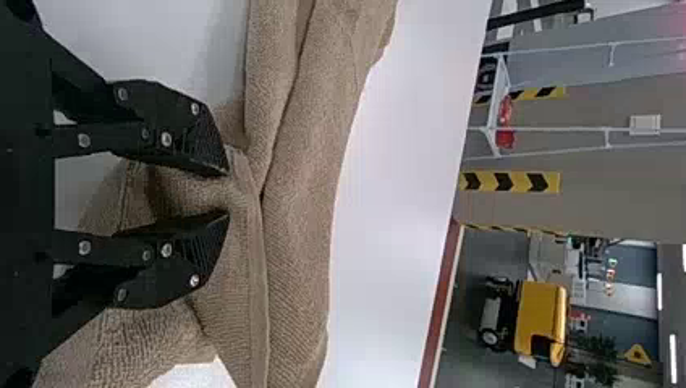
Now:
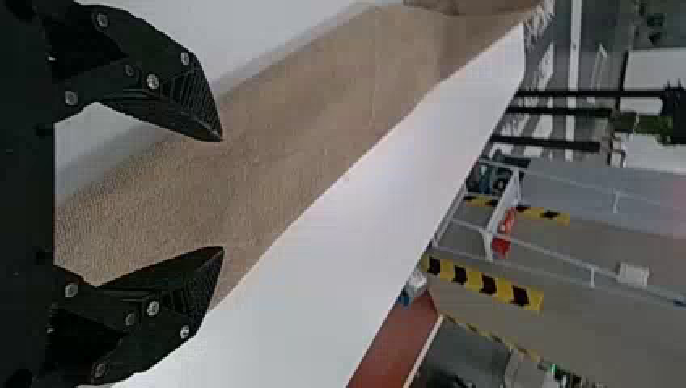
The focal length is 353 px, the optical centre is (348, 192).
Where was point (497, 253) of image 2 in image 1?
[503, 146]
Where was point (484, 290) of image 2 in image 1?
[500, 188]
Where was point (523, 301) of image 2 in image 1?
[541, 186]
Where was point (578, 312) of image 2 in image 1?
[599, 178]
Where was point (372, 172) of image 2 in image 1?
[388, 75]
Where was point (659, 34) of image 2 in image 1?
out of view
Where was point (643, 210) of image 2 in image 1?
[640, 55]
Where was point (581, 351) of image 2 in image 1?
[608, 214]
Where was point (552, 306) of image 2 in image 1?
[572, 180]
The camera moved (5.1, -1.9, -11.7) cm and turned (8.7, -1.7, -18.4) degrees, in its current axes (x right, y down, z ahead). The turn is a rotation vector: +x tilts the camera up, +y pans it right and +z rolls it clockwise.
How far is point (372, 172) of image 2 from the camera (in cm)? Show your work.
Match in image 1: (388, 75)
Lens distortion: small
Without the rotation = (388, 75) rotated by (-8.7, 1.7, 18.4) degrees = (422, 150)
Disparity in x = 422 - 372 = 50 px
Pixels from centre = 422 - 348 = 74 px
Depth = (focal length × move right - pixels from centre × move ahead) / disparity = (353 × 5.1 - 74 × (-11.7)) / 50 = (1800.3 - (-865.8)) / 50 = 2666.1 / 50 = 53.3 cm
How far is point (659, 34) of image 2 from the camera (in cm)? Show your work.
Match in image 1: out of view, so can't triangulate
Estimated depth ≈ 830.1 cm
